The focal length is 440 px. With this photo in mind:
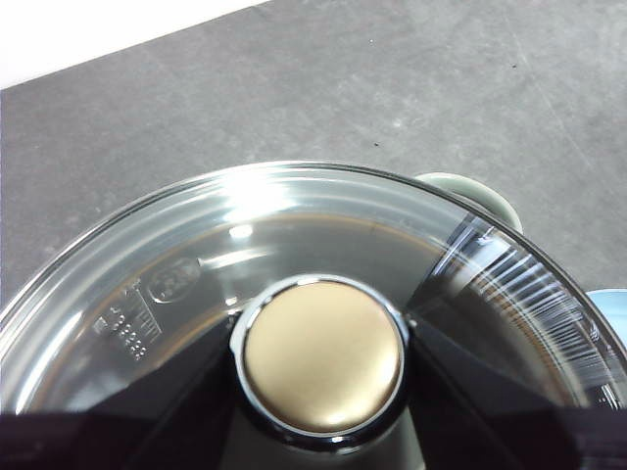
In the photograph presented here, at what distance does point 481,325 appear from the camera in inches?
6.25

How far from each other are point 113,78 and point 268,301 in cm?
45.4

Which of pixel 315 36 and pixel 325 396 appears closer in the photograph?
pixel 325 396

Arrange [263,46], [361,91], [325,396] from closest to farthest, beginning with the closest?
1. [325,396]
2. [361,91]
3. [263,46]

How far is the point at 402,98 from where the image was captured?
47.4cm

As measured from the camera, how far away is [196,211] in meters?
0.170

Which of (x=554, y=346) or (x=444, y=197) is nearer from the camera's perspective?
(x=554, y=346)

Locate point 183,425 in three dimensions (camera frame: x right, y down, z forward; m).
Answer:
(-0.028, 0.038, 0.090)

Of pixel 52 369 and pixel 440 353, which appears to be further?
pixel 52 369

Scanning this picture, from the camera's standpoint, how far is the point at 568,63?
0.526m

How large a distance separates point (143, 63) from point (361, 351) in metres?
0.489

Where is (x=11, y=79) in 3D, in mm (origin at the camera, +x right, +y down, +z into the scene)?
(-319, -161, 458)

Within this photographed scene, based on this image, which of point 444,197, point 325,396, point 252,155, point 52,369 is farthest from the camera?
point 252,155

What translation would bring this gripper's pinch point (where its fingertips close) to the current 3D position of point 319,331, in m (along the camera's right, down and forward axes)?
(0.000, -0.005, -0.030)

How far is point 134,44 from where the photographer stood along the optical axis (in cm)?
51.1

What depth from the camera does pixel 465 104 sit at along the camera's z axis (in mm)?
472

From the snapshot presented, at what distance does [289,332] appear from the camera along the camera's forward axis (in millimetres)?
103

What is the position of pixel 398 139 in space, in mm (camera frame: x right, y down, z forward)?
(76, -94, 437)

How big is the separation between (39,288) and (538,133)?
45.1 centimetres

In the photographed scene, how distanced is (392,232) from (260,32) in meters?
0.449

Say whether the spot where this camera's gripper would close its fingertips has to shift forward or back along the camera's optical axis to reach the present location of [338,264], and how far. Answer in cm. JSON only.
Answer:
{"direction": "forward", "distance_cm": 4.1}

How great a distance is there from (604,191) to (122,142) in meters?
0.445

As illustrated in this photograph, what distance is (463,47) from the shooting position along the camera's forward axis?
0.536m

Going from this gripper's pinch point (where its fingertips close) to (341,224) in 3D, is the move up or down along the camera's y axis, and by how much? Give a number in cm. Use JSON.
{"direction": "up", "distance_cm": 3.1}

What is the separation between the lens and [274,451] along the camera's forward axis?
10.2 centimetres

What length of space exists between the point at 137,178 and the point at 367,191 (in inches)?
11.06

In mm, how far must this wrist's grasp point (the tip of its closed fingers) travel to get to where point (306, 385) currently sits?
37
